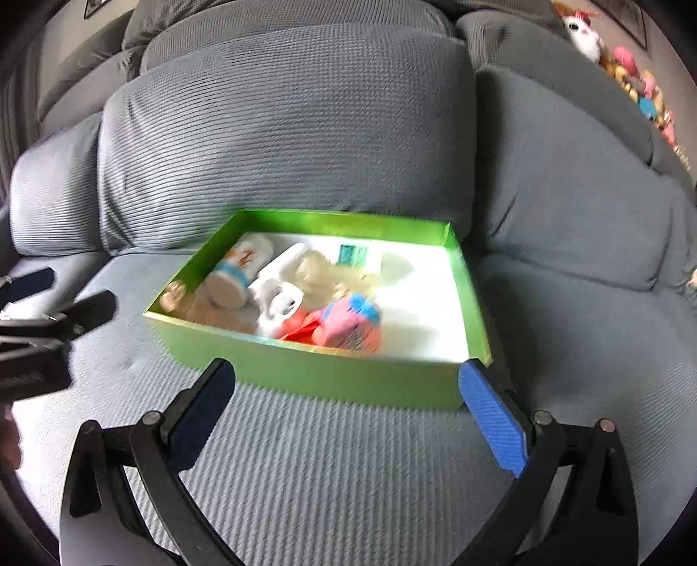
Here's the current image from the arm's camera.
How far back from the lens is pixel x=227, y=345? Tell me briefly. Around 0.179m.
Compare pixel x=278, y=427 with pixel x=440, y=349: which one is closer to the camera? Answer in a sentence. Pixel x=278, y=427 sits closer.
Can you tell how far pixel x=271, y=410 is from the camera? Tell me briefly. 0.199m, roughly.
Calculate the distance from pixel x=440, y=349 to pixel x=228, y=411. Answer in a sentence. I'd say 0.205m.
